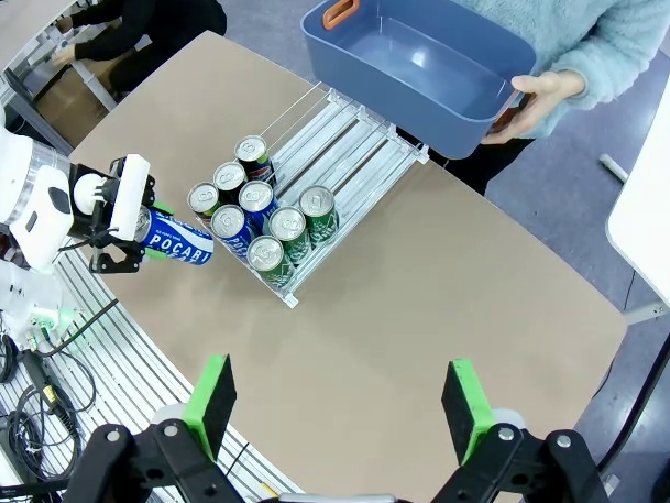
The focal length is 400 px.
<question>Estimate depth: the point at x=56, y=131.
Options: 3.273 m | 1.575 m | 6.803 m</question>
<answer>1.575 m</answer>
<question>What's the z-distance of the point at x=657, y=337 from the camera?
Options: 3.525 m | 5.582 m | 1.405 m | 2.226 m</question>
<answer>1.405 m</answer>
<question>What's the distance from my viewpoint to the point at x=522, y=326?
Options: 1.356 m | 0.619 m</question>
<answer>0.619 m</answer>
